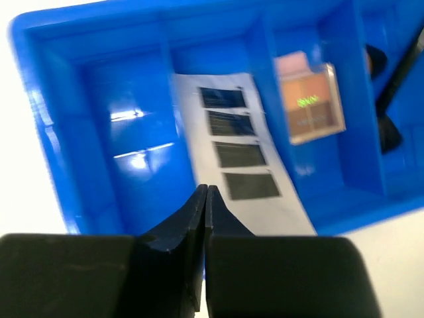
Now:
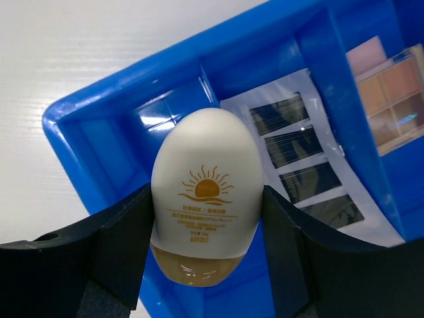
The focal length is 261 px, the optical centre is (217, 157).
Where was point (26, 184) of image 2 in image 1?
out of view
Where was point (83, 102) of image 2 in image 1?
[50, 21]
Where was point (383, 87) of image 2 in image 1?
[303, 89]
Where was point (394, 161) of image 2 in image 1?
[308, 156]
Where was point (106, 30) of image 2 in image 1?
out of view
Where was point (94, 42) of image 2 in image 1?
out of view
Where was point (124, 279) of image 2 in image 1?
on the gripper
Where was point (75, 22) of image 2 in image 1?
out of view
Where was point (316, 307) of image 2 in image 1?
on the gripper
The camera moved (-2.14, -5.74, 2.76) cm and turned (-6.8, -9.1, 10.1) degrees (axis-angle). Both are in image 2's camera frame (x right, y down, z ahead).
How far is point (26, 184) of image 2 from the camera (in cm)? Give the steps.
In image 1: out of view, so can't triangulate
Depth ≈ 22.4 cm
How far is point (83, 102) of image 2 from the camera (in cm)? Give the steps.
In image 1: (50, 21)
Lens distortion: small
Corrected for the turn = (50, 21) rotated by (6.8, 9.1, -10.1) degrees = (73, 22)
Disparity in y = 22 - 102 = -80 px
Pixels from centre = 22 - 157 = -135 px
Depth = (focal length · move down - pixels from centre · move ahead) / disparity = (261 · (-5.74) - (-135) · 2.76) / (-80) = (-1498.14 - (-372.6)) / (-80) = -1125.54 / (-80) = 14.1 cm
